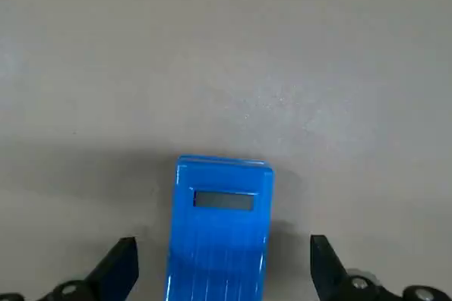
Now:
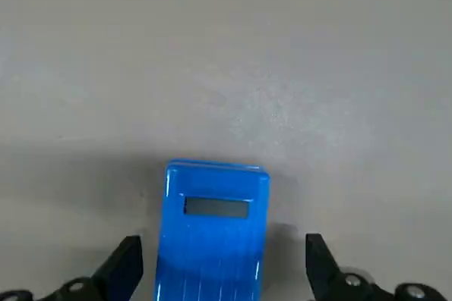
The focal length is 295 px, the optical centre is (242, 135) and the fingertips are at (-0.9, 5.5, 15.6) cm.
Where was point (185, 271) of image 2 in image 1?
[194, 263]
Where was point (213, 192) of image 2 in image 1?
[221, 186]
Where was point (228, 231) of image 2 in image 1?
[234, 224]
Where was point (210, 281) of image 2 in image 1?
[217, 274]
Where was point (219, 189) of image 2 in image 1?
[226, 183]
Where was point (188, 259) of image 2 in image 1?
[196, 250]
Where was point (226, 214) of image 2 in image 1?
[232, 207]
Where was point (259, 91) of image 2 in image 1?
[263, 90]
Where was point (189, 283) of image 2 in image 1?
[198, 276]
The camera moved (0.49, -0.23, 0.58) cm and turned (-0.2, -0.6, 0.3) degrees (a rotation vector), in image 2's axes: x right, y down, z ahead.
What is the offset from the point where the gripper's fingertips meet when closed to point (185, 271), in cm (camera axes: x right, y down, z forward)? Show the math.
Match in image 1: (194, 263)
Lens distortion: small
With the camera's turn undone = (194, 263) rotated by (0.2, 0.6, -0.3) degrees = (198, 262)
Parallax in x = 198 - 185 = 13 px
Pixels from centre = 198 - 242 = -44 px
Depth = (focal length · move right - pixels from centre · move ahead) / parallax = (295 · 0.49 - (-44) · 0.58) / 13 = (144.55 - (-25.52)) / 13 = 170.07 / 13 = 13.1 cm
Right of the camera = (x - centre x) · depth / focal length = (185 - 242) · 13.1 / 295 = -2.5 cm
Down from the camera = (y - centre y) · depth / focal length = (271 - 135) · 13.1 / 295 = 6.0 cm
Offset = (right, down, depth) - fingertips = (-2.5, 6.0, 13.1) - (-0.9, 5.5, 15.6) = (-1.6, 0.5, -2.5) cm
Between the fingers? maybe
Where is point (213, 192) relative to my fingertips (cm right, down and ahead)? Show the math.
Match in image 1: (221, 186)
Lens distortion: small
With the camera's turn undone = (221, 186) rotated by (0.2, 0.6, -0.3) degrees = (224, 185)
Parallax in x = 224 - 213 = 11 px
Pixels from centre = 224 - 242 = -18 px
Depth = (focal length · move right - pixels from centre · move ahead) / parallax = (295 · 0.49 - (-18) · 0.58) / 11 = (144.55 - (-10.44)) / 11 = 154.99 / 11 = 14.1 cm
Right of the camera = (x - centre x) · depth / focal length = (213 - 242) · 14.1 / 295 = -1.4 cm
Down from the camera = (y - centre y) · depth / focal length = (192 - 135) · 14.1 / 295 = 2.7 cm
Offset = (right, down, depth) - fingertips = (-1.4, 2.7, 14.1) - (-0.9, 5.5, 15.6) = (-0.5, -2.8, -1.5) cm
Between the fingers? no
